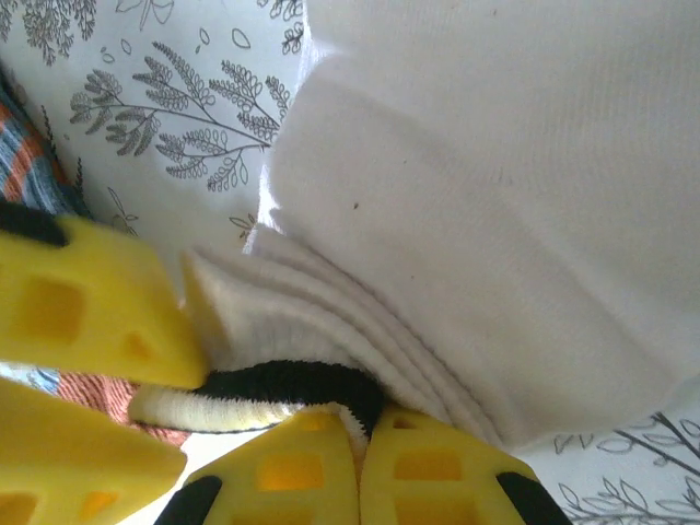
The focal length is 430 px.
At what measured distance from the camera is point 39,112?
162 millimetres

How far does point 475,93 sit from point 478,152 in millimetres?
11

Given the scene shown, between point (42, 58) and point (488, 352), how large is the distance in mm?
181

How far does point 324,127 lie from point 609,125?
0.180ft

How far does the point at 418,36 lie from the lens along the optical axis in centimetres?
8.3

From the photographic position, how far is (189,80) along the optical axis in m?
0.118

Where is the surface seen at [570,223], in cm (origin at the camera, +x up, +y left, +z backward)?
(0.7, -4.1, -8.0)

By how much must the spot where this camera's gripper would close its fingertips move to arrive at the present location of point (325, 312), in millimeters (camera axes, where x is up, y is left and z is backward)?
(25, 7, 0)

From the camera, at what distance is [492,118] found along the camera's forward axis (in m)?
0.082

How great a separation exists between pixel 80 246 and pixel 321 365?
0.051 m

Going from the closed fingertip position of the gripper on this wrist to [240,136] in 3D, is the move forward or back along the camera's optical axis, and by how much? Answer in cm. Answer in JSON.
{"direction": "forward", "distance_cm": 1.9}

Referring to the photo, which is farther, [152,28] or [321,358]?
[152,28]

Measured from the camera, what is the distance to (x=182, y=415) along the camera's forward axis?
9.2 cm

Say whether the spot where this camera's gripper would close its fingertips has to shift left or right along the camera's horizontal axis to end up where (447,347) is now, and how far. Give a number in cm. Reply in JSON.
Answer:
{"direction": "right", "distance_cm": 1.9}

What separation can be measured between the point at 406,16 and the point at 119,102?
100 mm

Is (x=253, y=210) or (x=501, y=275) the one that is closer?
(x=501, y=275)

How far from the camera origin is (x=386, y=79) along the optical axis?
0.288ft

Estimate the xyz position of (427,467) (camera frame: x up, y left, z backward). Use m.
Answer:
(-0.034, -0.012, -0.071)

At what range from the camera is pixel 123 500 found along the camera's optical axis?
7.8 cm

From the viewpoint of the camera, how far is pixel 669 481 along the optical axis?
76 mm

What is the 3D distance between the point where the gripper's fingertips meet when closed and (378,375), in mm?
13

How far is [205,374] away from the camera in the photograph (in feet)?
0.301

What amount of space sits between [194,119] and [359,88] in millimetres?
55

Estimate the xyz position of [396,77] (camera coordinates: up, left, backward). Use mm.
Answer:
(38, -9, -87)

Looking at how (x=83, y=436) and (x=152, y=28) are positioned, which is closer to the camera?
(x=83, y=436)
